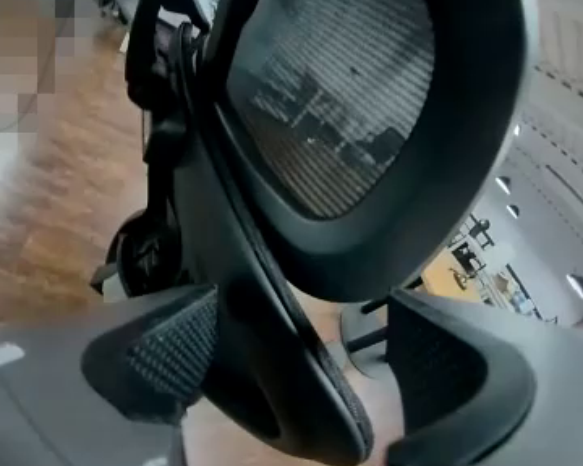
Q: At what distance from the camera does point (x=86, y=194) appear (centimeters)? Tell me briefly.
A: It's about 99.7 centimetres away.
Q: Compute the depth of point (x=96, y=222) in camera coordinates. Use centimeters. Tell me briefly.
A: 98.5 centimetres or so.
Q: Looking at this photo, what's the depth of point (x=340, y=340) (centimeters)? Tell me briefly.
A: Roughly 171.7 centimetres.
